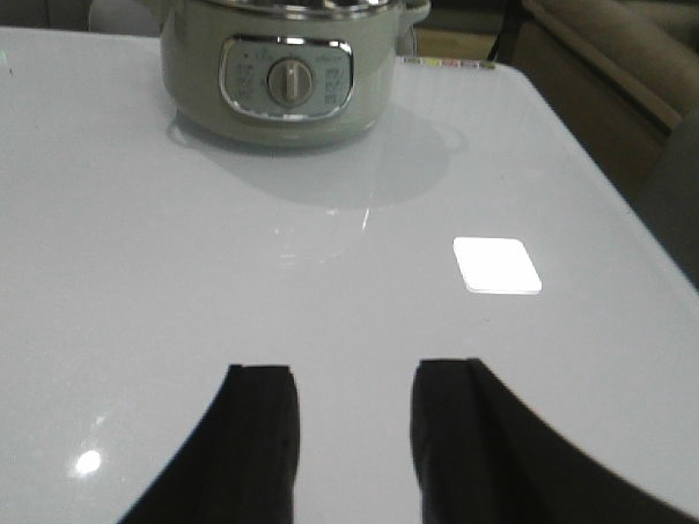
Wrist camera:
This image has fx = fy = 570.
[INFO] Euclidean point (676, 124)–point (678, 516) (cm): 115.3
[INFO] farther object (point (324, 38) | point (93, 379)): point (324, 38)
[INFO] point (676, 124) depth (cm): 103.9
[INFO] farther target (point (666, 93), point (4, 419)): point (666, 93)
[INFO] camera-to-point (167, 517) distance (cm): 7.2
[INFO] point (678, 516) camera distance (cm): 6.7
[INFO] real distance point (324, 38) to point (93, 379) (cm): 33.5
